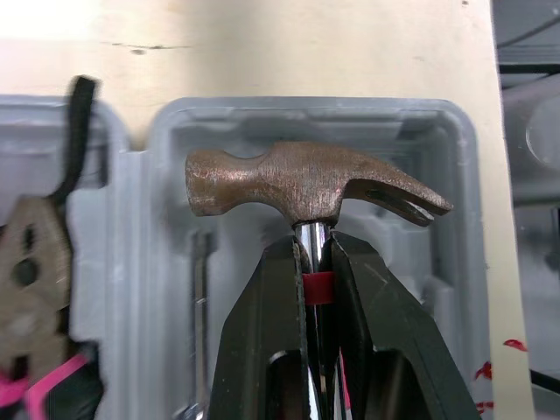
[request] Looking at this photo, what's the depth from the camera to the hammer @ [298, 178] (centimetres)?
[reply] From the lens, the hammer @ [298, 178] is about 9.5 centimetres away.
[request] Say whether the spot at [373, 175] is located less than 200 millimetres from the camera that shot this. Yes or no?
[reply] Yes
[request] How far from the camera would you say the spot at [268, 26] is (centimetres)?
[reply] The spot at [268, 26] sits 14.4 centimetres from the camera.
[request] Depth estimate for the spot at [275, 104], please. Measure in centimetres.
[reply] The camera sees the spot at [275, 104] at a depth of 12.2 centimetres.
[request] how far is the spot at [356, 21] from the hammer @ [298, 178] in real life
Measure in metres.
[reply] The actual distance between the hammer @ [298, 178] and the spot at [356, 21] is close to 0.092 metres.
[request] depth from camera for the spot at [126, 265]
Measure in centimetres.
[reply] The range from the camera to the spot at [126, 265] is 11.6 centimetres.
